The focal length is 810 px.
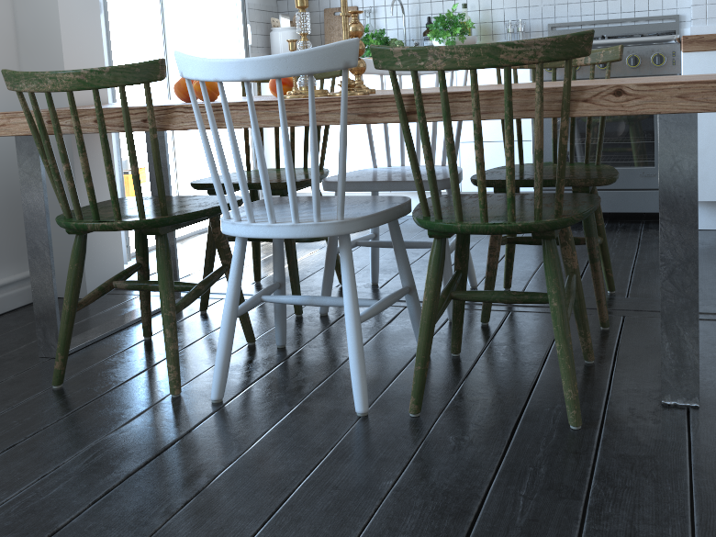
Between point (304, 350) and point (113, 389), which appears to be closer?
point (113, 389)

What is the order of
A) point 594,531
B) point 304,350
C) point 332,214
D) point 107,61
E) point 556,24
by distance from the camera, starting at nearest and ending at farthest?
point 594,531
point 332,214
point 304,350
point 107,61
point 556,24

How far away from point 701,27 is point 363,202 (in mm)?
2779

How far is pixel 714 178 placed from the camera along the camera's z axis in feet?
11.4

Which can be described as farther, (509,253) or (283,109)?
(509,253)

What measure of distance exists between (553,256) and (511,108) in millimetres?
344

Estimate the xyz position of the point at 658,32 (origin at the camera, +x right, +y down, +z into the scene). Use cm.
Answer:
(141, -110, 364)

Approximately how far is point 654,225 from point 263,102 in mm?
2559

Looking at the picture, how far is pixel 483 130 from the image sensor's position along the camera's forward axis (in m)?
4.15

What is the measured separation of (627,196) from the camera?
381 centimetres

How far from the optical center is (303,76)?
233 cm

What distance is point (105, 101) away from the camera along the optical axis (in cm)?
312

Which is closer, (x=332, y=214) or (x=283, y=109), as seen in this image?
(x=283, y=109)

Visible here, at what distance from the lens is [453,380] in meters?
2.04

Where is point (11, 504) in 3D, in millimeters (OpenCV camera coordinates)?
(-644, 434, 1602)

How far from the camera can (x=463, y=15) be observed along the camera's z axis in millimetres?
4237

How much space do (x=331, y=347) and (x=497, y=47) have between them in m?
1.11

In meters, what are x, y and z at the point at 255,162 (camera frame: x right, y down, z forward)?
(-0.56, -0.58, 4.43)

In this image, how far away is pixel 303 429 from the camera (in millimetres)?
1829

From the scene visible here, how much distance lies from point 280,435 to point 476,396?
1.54 ft

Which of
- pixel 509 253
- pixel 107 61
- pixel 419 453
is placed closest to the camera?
pixel 419 453

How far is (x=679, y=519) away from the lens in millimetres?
1380

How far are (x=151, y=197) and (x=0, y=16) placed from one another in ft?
3.52
